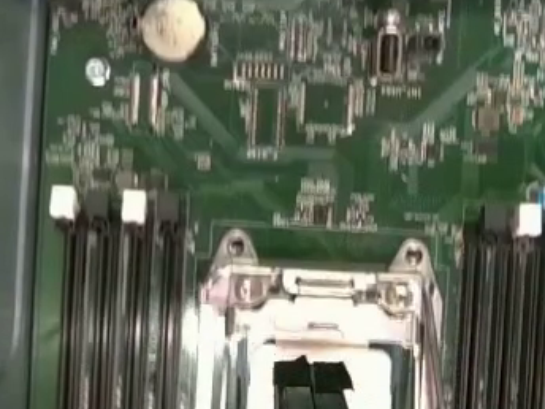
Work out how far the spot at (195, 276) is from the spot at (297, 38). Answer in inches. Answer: 3 in
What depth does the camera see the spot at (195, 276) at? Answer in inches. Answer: 8 in
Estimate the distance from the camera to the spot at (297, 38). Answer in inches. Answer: 8 in
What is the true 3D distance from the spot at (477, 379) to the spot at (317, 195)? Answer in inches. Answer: 3 in
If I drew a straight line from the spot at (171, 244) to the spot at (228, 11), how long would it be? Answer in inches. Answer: 3 in
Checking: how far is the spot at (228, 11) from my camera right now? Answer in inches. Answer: 8 in
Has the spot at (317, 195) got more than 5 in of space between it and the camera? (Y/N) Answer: Y
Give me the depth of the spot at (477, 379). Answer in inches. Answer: 8 in
